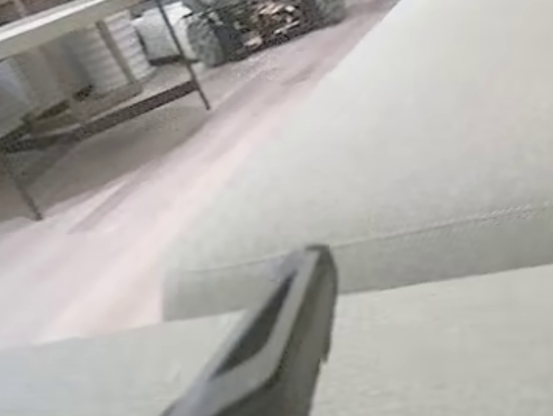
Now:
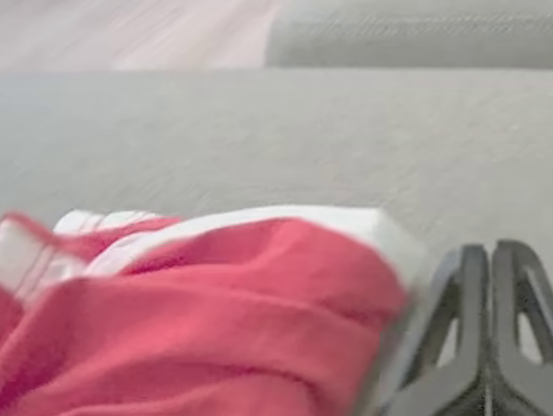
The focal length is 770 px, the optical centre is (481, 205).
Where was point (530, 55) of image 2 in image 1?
[395, 268]
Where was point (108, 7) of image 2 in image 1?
[50, 260]
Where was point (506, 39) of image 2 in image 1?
[371, 258]
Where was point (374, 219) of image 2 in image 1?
out of view
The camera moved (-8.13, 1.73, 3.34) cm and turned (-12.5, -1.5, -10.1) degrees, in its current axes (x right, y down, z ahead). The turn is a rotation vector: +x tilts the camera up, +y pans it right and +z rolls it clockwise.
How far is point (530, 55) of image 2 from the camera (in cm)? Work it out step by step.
Same point in image 1: (395, 268)
Lens distortion: small
Corrected for the turn = (395, 268) rotated by (12.5, 1.5, 10.1) degrees = (420, 86)
Shift in x = 420 − 530 = -110 px
Pixels from centre = 420 − 481 = -61 px
Depth = (focal length × move right − pixels from centre × move ahead) / shift = (770 × (-8.13) − (-61) × 3.34) / (-110) = (-6260.1 − (-203.74)) / (-110) = -6056.36 / (-110) = 55.1 cm
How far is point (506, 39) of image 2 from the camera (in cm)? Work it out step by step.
Same point in image 1: (371, 258)
Lens distortion: small
Corrected for the turn = (371, 258) rotated by (12.5, 1.5, 10.1) degrees = (398, 71)
Shift in x = 398 − 506 = -108 px
Pixels from centre = 398 − 481 = -83 px
Depth = (focal length × move right − pixels from centre × move ahead) / shift = (770 × (-8.13) − (-83) × 3.34) / (-108) = (-6260.1 − (-277.22)) / (-108) = -5982.88 / (-108) = 55.4 cm
